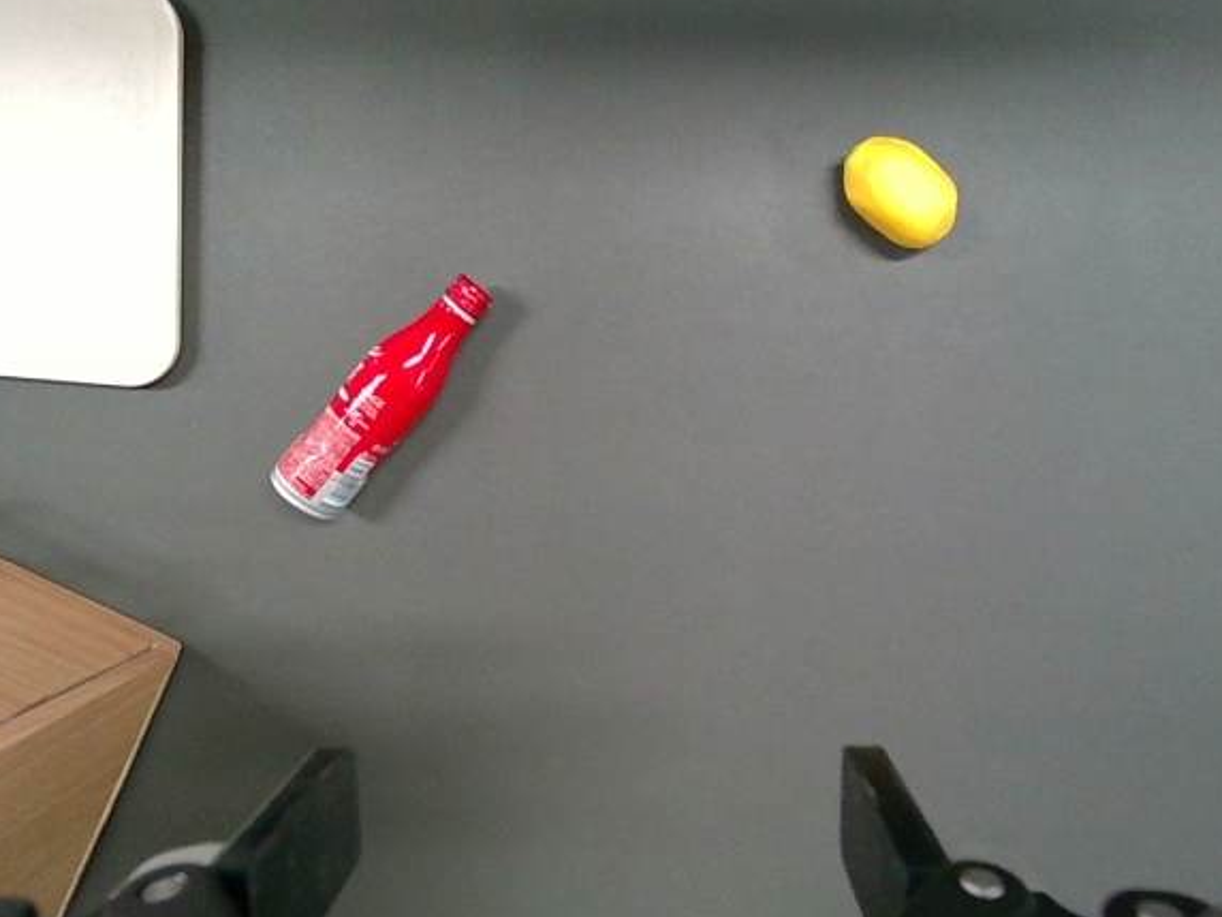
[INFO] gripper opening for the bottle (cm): 5.1
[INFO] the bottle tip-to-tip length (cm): 18.7
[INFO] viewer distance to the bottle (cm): 52.5
